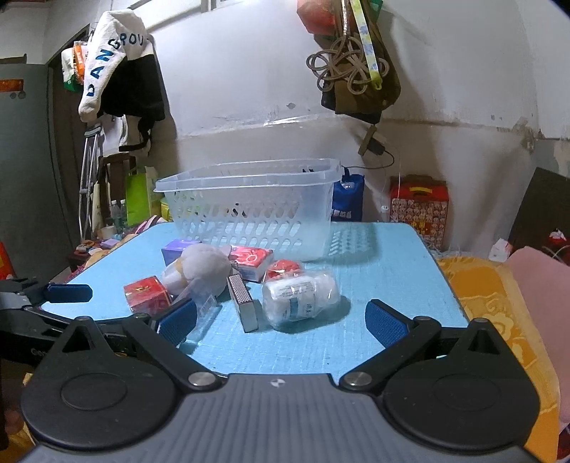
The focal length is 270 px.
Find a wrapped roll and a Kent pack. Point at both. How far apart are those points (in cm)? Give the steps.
Wrapped roll: at (299, 296), depth: about 24.1 cm
Kent pack: at (244, 303), depth: about 23.7 cm
Difference in the image plane: about 5.1 cm
Depth difference = 24.1 - 23.7 = 0.4 cm
Distance = sqrt(difference in the image plane^2 + depth difference^2) = sqrt(5.1^2 + 0.4^2) = 5.1 cm
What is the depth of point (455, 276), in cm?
66.3
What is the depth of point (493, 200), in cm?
92.0
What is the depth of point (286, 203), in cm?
33.8
